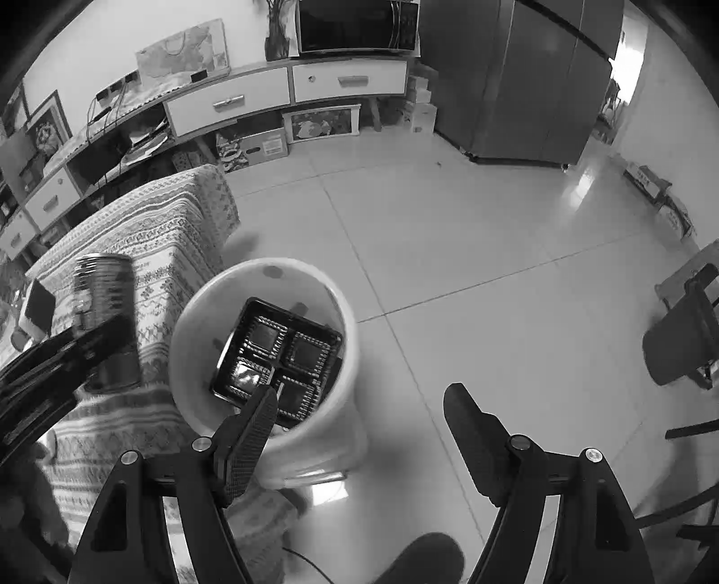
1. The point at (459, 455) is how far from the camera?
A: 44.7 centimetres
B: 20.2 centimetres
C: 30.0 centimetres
A
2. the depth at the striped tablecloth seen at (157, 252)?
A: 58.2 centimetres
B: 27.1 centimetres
B
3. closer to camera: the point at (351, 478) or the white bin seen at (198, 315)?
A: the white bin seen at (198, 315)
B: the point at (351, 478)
A
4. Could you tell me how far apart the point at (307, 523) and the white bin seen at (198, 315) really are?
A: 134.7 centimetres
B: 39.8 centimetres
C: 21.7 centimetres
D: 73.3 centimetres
B
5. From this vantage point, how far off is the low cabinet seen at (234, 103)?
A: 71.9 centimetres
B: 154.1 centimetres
A
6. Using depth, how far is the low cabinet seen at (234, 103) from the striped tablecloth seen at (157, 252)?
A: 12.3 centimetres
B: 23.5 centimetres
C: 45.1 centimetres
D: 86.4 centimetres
D
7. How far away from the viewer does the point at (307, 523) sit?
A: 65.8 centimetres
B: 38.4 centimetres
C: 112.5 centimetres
B
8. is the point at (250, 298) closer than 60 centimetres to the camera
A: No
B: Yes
B
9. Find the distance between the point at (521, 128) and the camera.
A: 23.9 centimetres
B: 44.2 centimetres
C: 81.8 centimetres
C
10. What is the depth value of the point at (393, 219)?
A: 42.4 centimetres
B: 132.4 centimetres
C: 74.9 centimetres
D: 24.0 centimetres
C
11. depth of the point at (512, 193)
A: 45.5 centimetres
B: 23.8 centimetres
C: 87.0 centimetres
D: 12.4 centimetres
C
